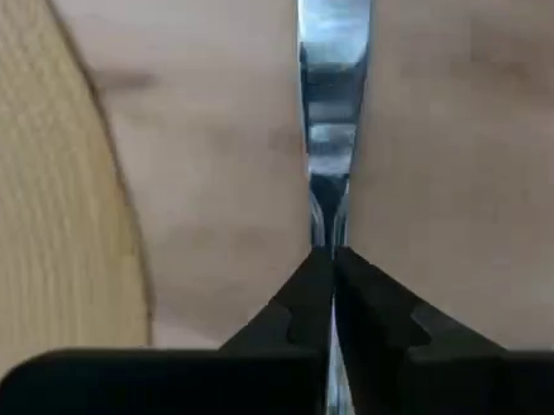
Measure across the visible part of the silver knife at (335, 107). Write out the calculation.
Actual size ~ 1.7 cm
Edge pixels: (301, 106), (361, 108)
Size in the image = sqrt((361 - 301)**2 + (108 - 106)**2) = 60 px
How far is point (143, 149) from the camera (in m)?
0.12
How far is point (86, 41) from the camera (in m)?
0.12
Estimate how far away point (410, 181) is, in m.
0.12
